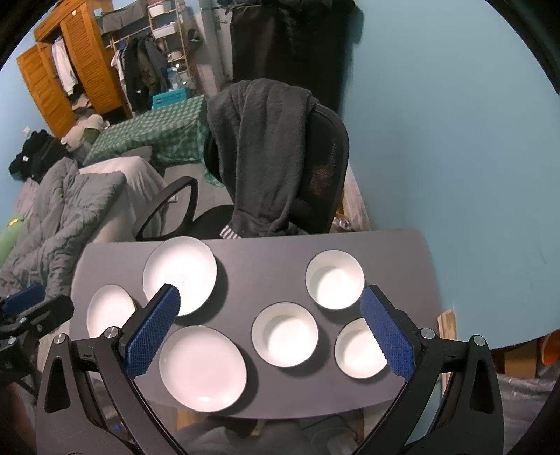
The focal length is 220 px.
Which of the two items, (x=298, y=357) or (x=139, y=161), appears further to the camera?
(x=139, y=161)

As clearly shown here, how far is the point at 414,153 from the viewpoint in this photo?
427 mm

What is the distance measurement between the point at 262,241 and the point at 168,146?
1283mm

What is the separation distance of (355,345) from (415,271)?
0.21 meters

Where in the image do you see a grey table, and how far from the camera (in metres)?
[265,265], 0.410 metres

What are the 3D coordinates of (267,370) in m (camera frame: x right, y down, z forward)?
(-0.009, 0.244, 0.312)

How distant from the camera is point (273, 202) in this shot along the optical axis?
1.885ft

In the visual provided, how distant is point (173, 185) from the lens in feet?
1.99

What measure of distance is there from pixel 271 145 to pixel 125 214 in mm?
833

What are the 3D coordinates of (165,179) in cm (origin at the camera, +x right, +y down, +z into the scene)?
(-78.6, -35.6, 141.6)

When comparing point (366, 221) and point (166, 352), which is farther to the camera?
point (366, 221)

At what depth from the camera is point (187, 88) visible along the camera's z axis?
4.808 feet

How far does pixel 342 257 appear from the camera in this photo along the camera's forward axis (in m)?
0.37

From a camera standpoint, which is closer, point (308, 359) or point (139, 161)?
point (308, 359)

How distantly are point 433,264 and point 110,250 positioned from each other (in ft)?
2.59

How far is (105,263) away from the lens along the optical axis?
418 millimetres

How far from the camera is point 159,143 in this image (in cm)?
127.0

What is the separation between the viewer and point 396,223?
57.9 cm
